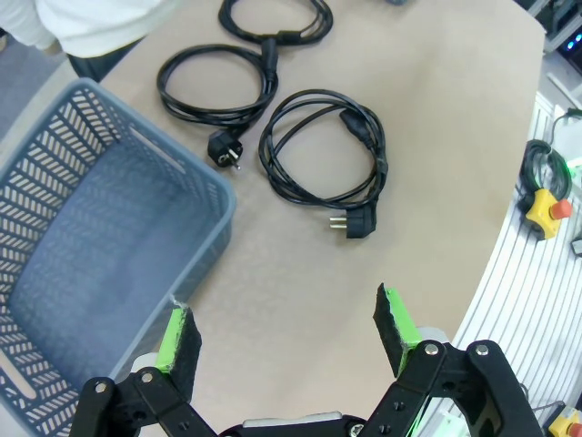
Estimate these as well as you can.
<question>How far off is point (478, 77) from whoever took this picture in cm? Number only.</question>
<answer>47</answer>
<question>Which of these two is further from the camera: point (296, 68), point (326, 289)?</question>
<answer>point (296, 68)</answer>
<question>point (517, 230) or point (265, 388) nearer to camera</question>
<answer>point (265, 388)</answer>
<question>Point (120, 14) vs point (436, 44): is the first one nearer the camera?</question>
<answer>Yes.</answer>
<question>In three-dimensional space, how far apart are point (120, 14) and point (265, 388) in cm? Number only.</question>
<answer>55</answer>
